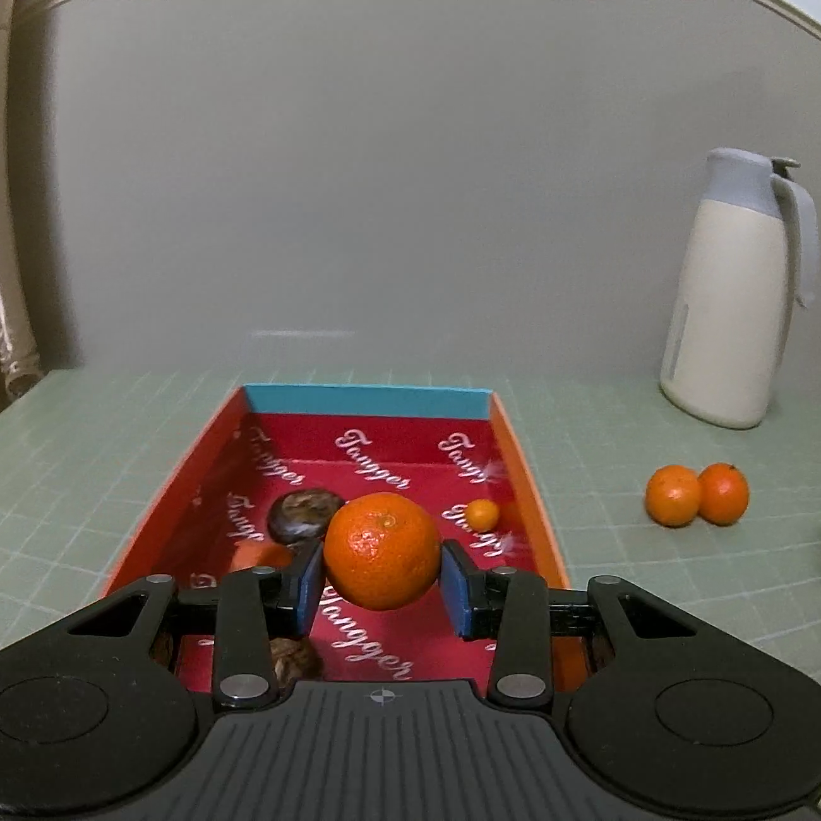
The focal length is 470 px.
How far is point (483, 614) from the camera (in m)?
0.10
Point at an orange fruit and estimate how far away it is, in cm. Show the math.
Location: (381, 542)
Endpoints: (323, 551), (439, 551)
Size in the image = 439 − 323 = 116 px
Real size ≈ 3.4 cm
Distance = focal length × real size ÷ size in the image = 470 × 3.4 ÷ 116 = 13.8 cm
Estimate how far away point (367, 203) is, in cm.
43.6
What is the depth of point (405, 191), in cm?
42.7
